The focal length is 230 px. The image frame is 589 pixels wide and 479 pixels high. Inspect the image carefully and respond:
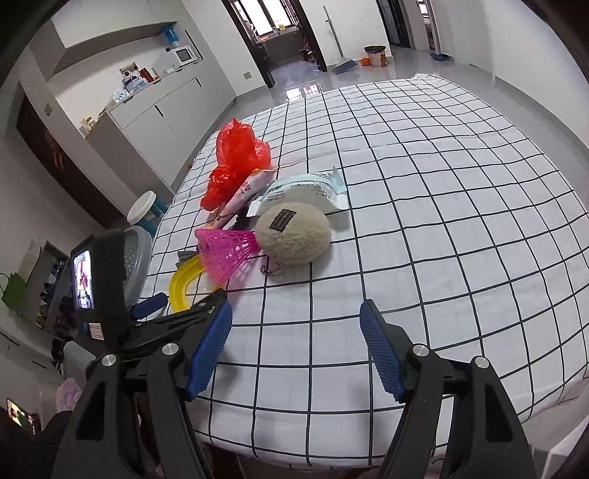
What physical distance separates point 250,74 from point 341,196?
3.173 m

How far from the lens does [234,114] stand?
217.8 centimetres

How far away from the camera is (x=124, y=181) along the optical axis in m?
1.253

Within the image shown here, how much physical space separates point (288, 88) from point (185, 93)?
125.6 cm

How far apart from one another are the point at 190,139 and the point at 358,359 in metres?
2.058

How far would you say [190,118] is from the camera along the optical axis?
162.8 centimetres

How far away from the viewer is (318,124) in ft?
1.253

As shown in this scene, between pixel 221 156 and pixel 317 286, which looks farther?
pixel 221 156

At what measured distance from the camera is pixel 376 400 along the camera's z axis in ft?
0.428

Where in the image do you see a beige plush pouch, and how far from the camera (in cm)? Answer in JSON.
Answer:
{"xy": [294, 235], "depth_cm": 19.5}

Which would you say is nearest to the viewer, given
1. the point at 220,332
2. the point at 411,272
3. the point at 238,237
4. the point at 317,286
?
the point at 220,332

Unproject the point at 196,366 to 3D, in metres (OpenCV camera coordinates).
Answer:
(-0.036, 0.041, 0.068)

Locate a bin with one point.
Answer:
(375, 55)

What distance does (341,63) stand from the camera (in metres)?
1.958

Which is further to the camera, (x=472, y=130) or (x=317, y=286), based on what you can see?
(x=472, y=130)

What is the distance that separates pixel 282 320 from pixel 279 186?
0.141 metres

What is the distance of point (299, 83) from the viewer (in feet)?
7.165

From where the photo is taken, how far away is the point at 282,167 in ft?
1.080

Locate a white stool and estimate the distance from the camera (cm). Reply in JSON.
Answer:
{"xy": [145, 206], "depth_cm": 114.1}

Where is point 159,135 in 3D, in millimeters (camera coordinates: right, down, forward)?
(-988, -841, 1268)

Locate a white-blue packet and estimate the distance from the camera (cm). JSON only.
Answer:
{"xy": [305, 192], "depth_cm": 23.1}
